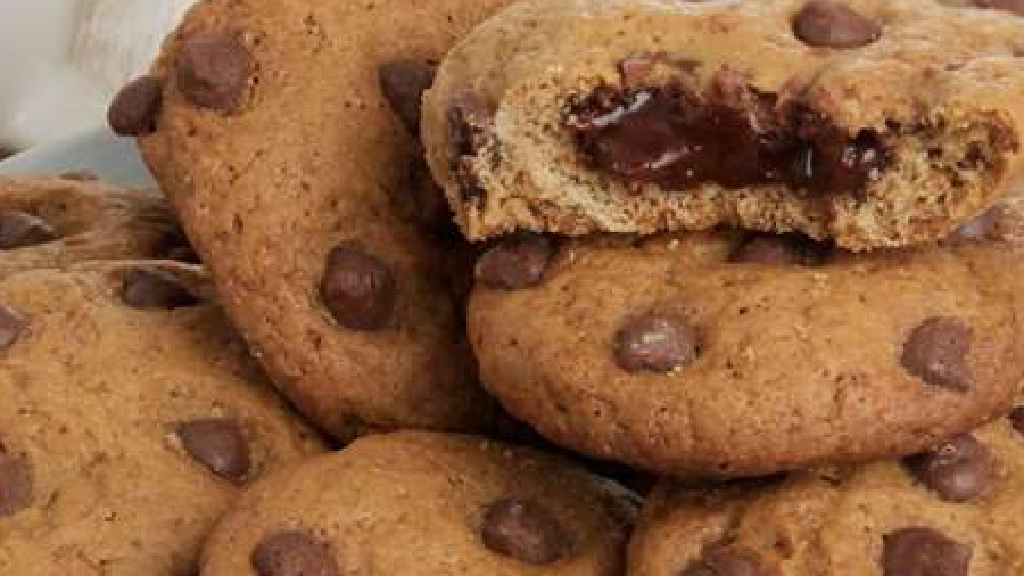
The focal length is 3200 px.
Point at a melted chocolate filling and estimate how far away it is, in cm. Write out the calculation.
Pixel: (720, 140)
Edge pixels: (570, 124), (886, 160)
Size in the image = sqrt((886 - 570)^2 + (160 - 124)^2) = 318 px
Real size ≈ 3.5 cm
Depth = focal length * real size / size in the image = 3200 * 3.5 / 318 = 35.2 cm
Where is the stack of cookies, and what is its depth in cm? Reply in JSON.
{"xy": [560, 360], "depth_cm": 34.7}
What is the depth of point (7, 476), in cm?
36.3
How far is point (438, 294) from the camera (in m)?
0.378
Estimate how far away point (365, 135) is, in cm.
38.1
